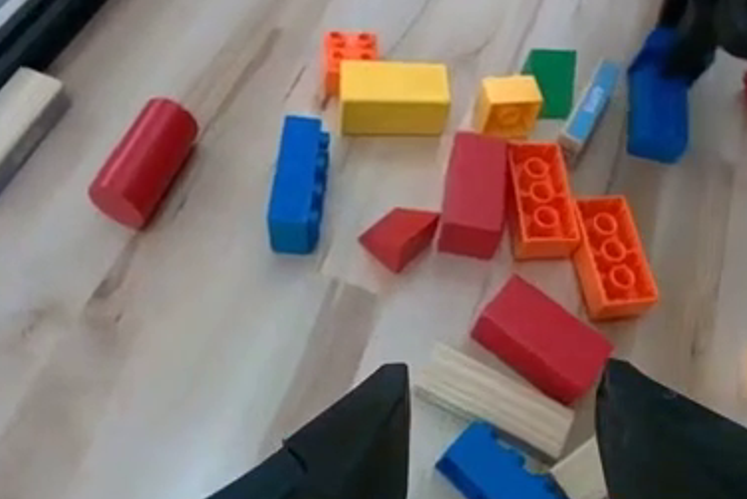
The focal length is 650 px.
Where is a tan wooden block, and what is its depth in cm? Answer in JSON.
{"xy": [495, 398], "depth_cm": 30.5}
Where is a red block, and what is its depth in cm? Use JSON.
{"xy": [539, 338], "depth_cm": 30.7}
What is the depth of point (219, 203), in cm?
34.2
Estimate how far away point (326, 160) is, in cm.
34.4
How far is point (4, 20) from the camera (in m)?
0.35
